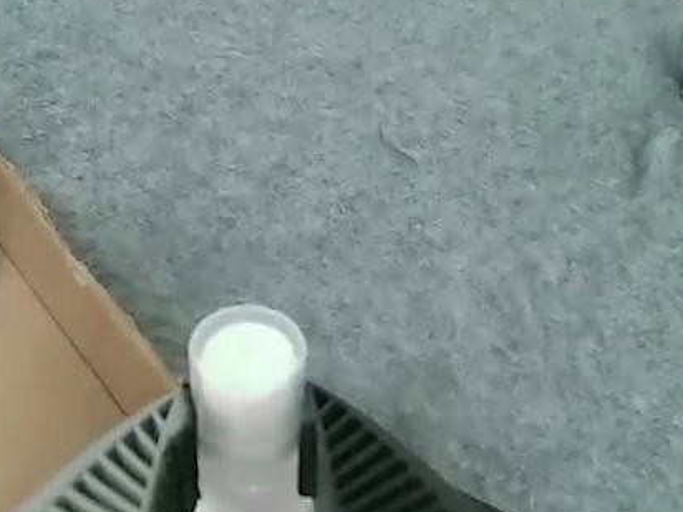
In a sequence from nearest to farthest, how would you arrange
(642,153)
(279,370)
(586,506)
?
(279,370), (586,506), (642,153)

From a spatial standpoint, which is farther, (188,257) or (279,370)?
(188,257)

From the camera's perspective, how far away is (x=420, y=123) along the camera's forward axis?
17.31 inches

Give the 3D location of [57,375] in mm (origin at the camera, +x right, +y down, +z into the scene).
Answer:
(-119, 50, 304)

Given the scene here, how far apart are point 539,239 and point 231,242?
0.172 metres

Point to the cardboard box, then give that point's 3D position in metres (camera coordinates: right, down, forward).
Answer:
(67,269), at (-0.108, 0.005, 0.290)

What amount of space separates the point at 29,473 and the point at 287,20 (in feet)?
0.961

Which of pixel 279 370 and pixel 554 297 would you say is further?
pixel 554 297

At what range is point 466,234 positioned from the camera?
1.333ft

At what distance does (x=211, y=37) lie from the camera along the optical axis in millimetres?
426

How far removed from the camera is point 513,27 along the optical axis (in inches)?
20.46

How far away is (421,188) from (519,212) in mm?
59

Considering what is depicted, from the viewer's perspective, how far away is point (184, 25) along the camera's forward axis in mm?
425

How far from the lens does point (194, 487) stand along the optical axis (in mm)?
121

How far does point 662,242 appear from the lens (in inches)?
17.52

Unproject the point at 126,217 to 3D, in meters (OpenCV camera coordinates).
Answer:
(-0.103, -0.018, 0.357)

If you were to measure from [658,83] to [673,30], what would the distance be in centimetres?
6.0

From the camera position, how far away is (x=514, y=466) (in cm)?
34.2
